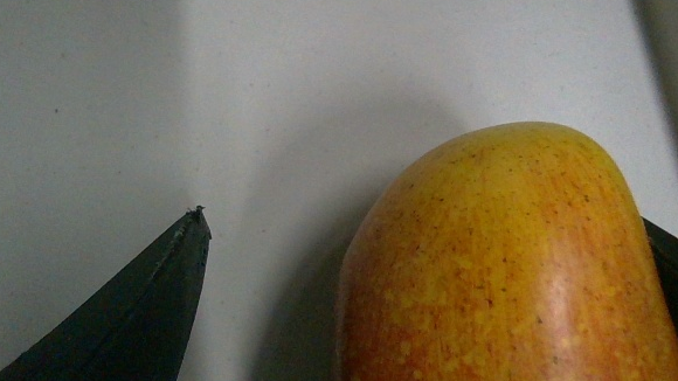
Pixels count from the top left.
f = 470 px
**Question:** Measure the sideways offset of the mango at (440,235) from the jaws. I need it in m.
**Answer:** 0.003 right

